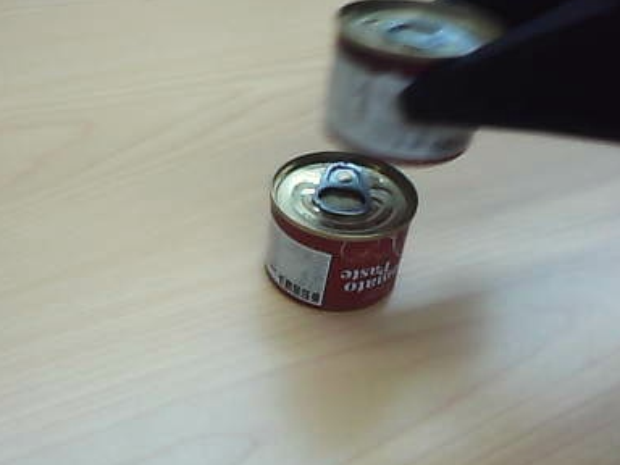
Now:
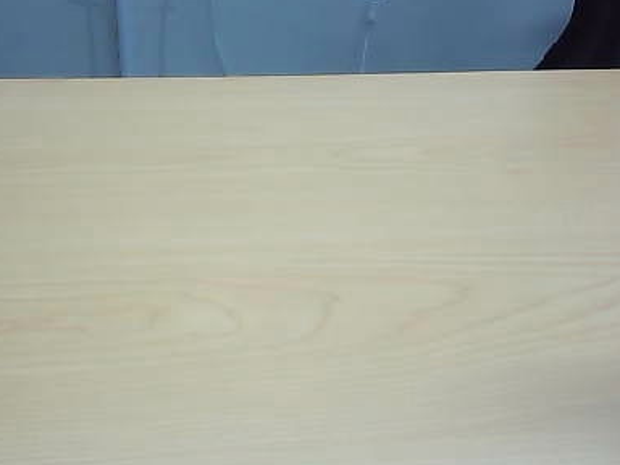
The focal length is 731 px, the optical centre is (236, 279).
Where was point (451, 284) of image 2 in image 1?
[76, 122]
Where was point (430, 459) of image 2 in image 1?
[43, 311]
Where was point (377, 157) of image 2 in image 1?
out of view
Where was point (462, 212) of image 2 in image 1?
[91, 42]
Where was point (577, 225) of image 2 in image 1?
[207, 41]
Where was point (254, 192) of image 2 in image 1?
out of view
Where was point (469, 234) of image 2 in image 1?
[97, 66]
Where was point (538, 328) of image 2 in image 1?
[163, 153]
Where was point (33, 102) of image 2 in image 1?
out of view
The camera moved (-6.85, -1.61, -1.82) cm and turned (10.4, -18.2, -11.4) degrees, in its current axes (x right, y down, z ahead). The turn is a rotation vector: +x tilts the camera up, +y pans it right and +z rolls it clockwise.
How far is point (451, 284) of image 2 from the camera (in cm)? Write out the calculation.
Same point in image 1: (76, 122)
Lens distortion: small
Corrected for the turn = (76, 122) rotated by (-10.4, 18.2, 11.4) degrees = (331, 254)
Parallax in x = 331 − 451 = -120 px
Pixels from centre = 331 − 236 = 95 px
Depth = (focal length × move right − pixels from centre × move ahead) ÷ parallax = (731 × (-6.85) − 95 × (-1.82)) ÷ (-120) = (-5007.35 − (-172.9)) ÷ (-120) = -4834.45 ÷ (-120) = 40.3 cm
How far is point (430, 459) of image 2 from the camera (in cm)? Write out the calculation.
Same point in image 1: (43, 311)
Lens distortion: small
Corrected for the turn = (43, 311) rotated by (-10.4, 18.2, 11.4) degrees = (261, 428)
Parallax in x = 261 − 430 = -169 px
Pixels from centre = 261 − 236 = 25 px
Depth = (focal length × move right − pixels from centre × move ahead) ÷ parallax = (731 × (-6.85) − 25 × (-1.82)) ÷ (-169) = (-5007.35 − (-45.5)) ÷ (-169) = -4961.85 ÷ (-169) = 29.4 cm
